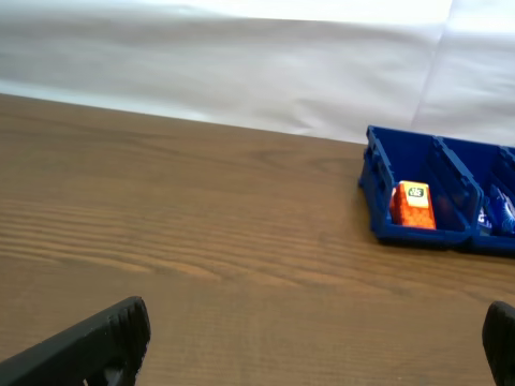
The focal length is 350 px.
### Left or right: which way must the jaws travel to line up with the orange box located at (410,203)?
Right

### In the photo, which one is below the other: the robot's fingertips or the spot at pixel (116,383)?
The spot at pixel (116,383)

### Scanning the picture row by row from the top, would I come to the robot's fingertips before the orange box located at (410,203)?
No

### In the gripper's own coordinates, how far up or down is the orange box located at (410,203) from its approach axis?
11.0 centimetres down

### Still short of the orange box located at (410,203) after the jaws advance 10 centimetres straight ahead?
Yes

